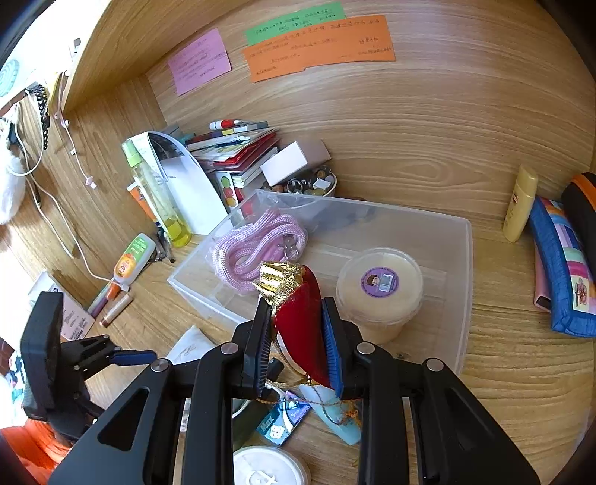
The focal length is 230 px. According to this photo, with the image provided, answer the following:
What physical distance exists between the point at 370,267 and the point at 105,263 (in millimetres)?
474

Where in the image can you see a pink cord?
[253,250]

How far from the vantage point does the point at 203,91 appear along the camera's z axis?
1.056ft

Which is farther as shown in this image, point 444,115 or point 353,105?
point 353,105

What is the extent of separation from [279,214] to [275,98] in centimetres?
18.4

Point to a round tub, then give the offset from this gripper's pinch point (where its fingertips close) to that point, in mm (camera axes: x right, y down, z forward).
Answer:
(380, 287), offset (62, -8, 30)

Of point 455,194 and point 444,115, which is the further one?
point 455,194

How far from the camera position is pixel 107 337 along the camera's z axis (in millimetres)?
191

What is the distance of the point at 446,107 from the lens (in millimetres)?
193

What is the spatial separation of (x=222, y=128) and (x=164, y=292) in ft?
0.941

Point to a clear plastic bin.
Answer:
(465, 261)

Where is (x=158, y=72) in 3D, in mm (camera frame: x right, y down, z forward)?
(-280, -364, 308)

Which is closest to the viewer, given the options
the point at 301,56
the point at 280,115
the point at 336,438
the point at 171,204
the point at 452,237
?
the point at 336,438

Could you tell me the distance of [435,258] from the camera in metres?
0.215

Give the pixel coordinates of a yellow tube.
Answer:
(519, 201)

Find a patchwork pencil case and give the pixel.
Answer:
(562, 261)

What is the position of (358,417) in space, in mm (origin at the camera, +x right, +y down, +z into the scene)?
(50, 131, 138)

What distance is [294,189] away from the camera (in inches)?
11.99

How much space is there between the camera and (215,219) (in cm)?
34.9

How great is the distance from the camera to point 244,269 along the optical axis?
0.827 feet

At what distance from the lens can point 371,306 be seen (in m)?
0.151

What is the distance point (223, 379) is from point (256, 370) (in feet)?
0.041
